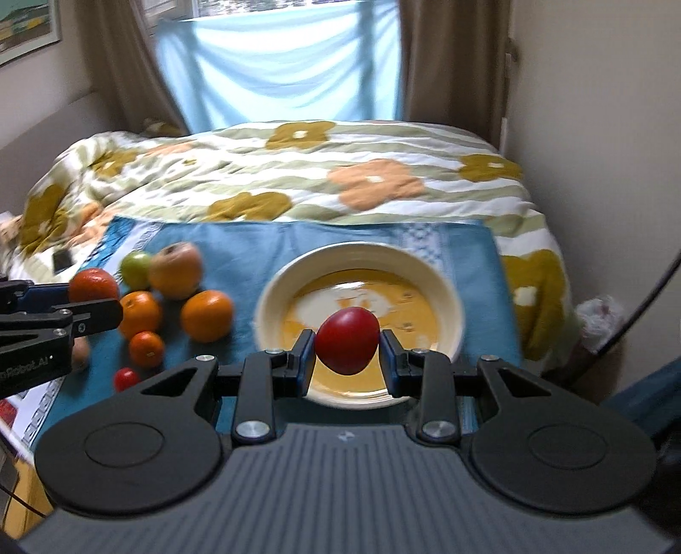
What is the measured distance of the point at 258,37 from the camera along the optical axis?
1290mm

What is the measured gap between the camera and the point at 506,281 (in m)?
0.355

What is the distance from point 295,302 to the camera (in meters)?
0.351

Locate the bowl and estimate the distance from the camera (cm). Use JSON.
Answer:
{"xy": [447, 294], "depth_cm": 31.9}

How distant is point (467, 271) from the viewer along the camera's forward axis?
0.375m

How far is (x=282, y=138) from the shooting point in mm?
1209

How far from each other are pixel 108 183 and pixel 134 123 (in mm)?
810

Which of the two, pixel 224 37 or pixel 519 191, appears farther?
pixel 224 37

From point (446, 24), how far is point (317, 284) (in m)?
1.338

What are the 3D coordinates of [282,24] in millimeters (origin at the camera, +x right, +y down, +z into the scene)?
(-308, -1189, 1245)

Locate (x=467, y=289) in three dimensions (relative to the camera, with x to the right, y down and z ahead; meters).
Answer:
(0.144, 0.033, 0.352)

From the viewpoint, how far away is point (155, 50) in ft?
4.056

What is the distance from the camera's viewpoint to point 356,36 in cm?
129.1

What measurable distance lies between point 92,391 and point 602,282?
3.620 feet

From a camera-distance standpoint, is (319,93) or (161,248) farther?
(319,93)

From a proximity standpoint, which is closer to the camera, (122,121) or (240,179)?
(240,179)

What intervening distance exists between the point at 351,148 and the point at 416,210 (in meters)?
0.417

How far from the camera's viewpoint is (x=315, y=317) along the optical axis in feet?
1.105
